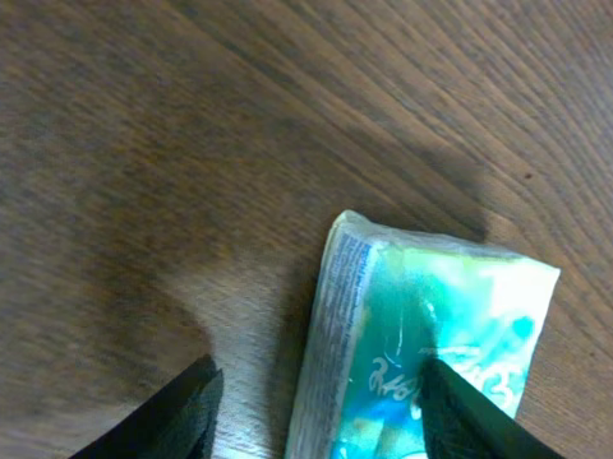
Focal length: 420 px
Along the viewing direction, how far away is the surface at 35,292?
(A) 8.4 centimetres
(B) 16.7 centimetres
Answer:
A
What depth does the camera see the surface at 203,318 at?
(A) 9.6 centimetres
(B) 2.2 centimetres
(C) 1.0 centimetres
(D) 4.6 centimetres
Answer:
A
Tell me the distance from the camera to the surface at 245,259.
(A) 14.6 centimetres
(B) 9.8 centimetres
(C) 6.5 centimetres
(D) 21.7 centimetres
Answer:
B
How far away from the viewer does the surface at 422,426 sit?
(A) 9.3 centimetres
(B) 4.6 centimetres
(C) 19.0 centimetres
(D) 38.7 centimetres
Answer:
A
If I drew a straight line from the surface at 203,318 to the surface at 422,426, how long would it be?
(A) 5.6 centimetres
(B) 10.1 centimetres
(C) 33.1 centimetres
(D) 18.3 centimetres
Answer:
A
